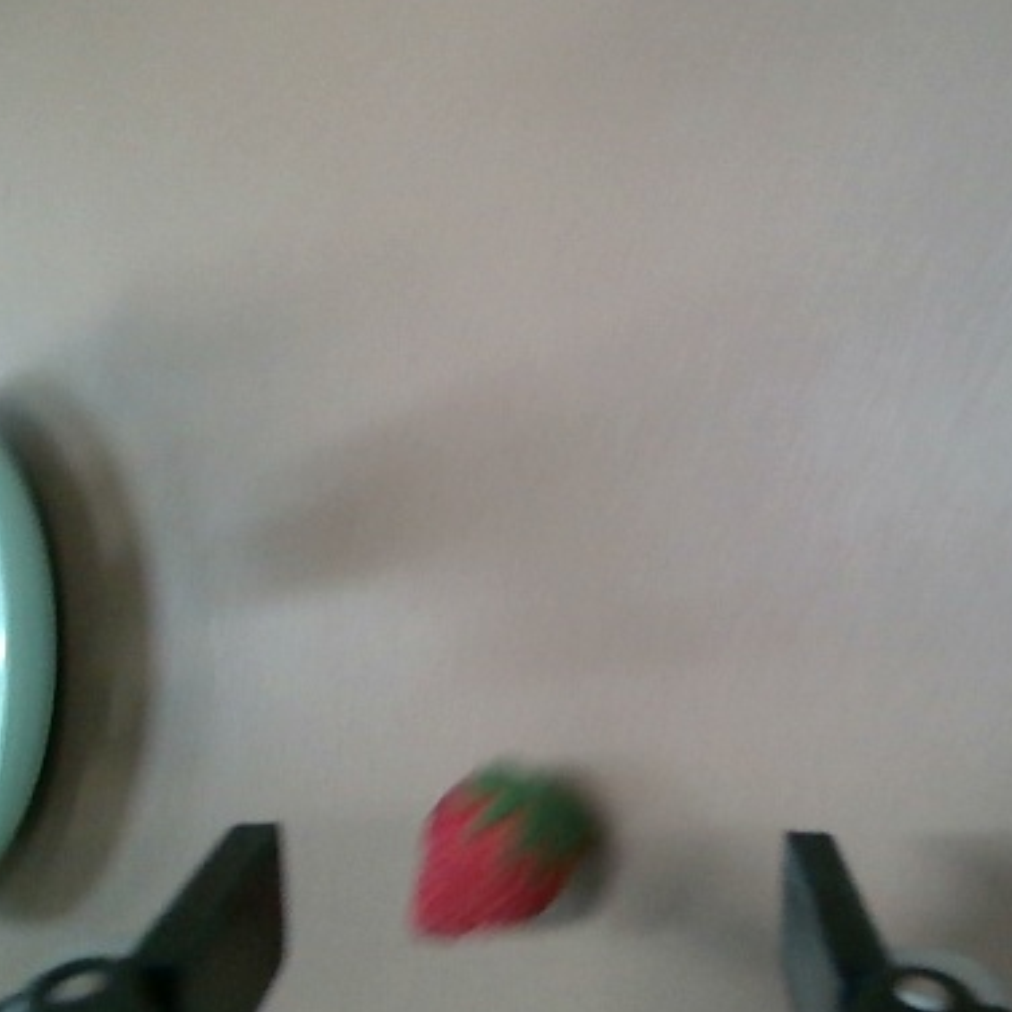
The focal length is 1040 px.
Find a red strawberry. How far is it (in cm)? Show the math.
Location: (508, 833)
Opposite edges: (497, 927), (520, 770)
Apparent size = √((520 − 497)² + (927 − 770)²) = 159 px
True size ≈ 3.3 cm
Depth = focal length × true size ÷ apparent size = 1040 × 3.3 ÷ 159 = 21.6 cm
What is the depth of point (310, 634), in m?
0.28
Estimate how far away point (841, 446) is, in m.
0.20
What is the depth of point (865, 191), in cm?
19.5
